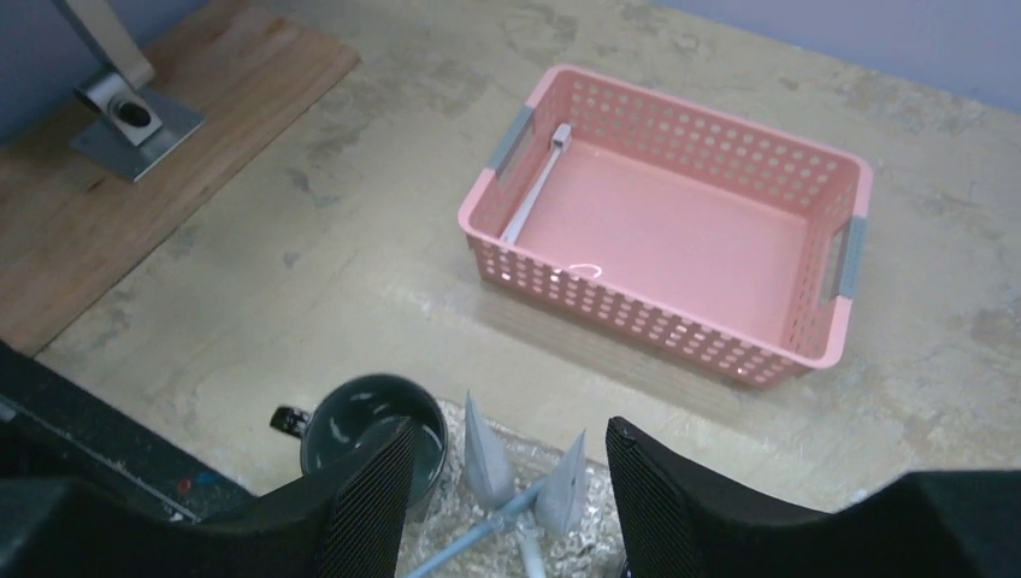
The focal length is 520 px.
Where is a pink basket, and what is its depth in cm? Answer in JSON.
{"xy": [692, 234], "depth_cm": 50.0}
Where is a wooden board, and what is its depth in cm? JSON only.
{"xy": [242, 63], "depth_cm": 59.6}
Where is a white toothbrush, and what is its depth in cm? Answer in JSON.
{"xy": [561, 135], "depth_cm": 52.7}
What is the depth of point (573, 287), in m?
0.41
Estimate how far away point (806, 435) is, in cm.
41.5
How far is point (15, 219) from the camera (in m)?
0.49
